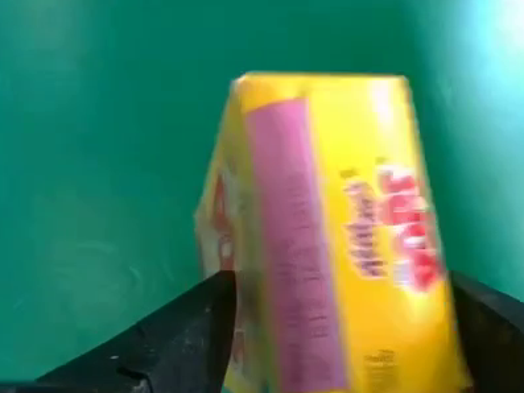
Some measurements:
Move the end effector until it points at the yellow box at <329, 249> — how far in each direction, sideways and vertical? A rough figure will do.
Left: 1 cm; up: 2 cm

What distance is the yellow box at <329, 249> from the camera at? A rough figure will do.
Approx. 8 cm

